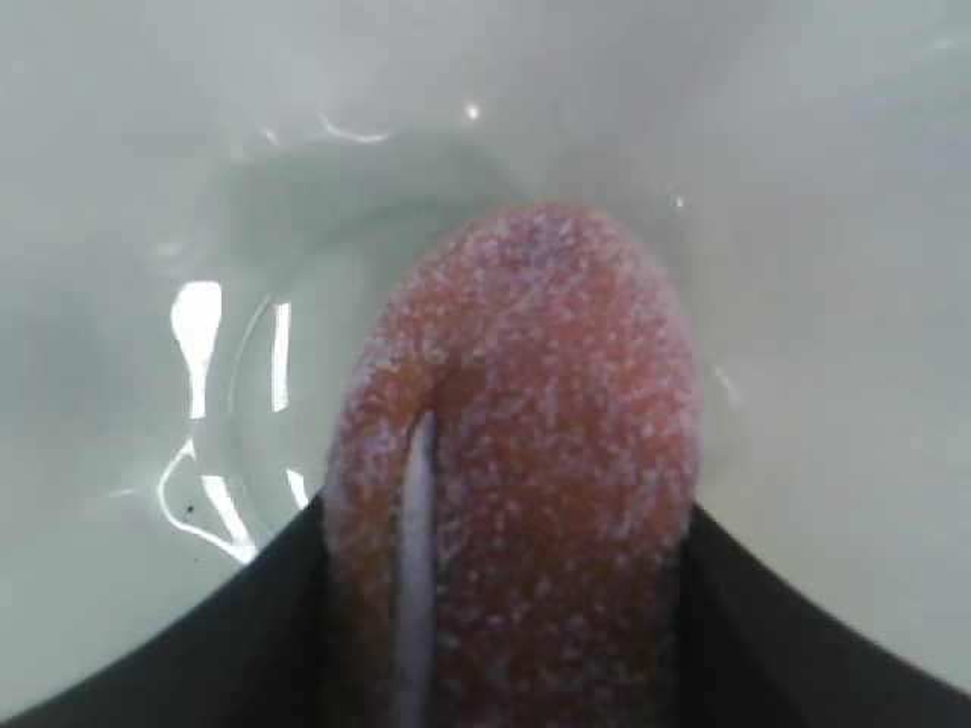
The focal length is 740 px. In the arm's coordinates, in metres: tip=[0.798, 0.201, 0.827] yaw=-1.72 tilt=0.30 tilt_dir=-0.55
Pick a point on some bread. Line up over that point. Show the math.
Bread: pixel (531, 440)
Going straight down, the gripper lands at: (500, 536)
Gap right in the image ≈ 0.001 m
Gap up in the image ≈ 0.021 m
Image right, in the arm's axes = (cos(yaw), sin(yaw)) = (cos(-1.72), sin(-1.72)) = (-0.149, -0.989)
Image up, in the arm's axes = (-sin(yaw), cos(yaw)) = (0.989, -0.149)
Move = gap right × image right + gap up × image up = 0.001 × (-0.149, -0.989) + 0.021 × (0.989, -0.149) = (0.021, -0.004) m
New position = tip + move = (0.798, 0.201) + (0.021, -0.004) = (0.819, 0.197) m
Distance to move = √(0.021² + (-0.004)²) = 0.021 m
Lined up already (within 0.02 m)? 0.021 ≥ 0.02, so no
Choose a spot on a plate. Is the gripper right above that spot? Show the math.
Plate: pixel (184, 182)
Going straight down, the gripper lands at: (500, 536)
Gap right in the image ≈ -0.054 m
Gap up in the image ≈ 0.058 m
Image right, in the arm's axes = (cos(yaw), sin(yaw)) = (cos(-1.72), sin(-1.72)) = (-0.149, -0.989)
Image up, in the arm's axes = (-sin(yaw), cos(yaw)) = (0.989, -0.149)
Move = gap right × image right + gap up × image up = -0.054 × (-0.149, -0.989) + 0.058 × (0.989, -0.149) = (0.065, 0.045) m
New position = tip + move = (0.798, 0.201) + (0.065, 0.045) = (0.863, 0.246) m
Distance to move = √(0.065² + 0.045²) = 0.079 m
Lined up (within 0.02 m)? 0.079 ≥ 0.02, so no
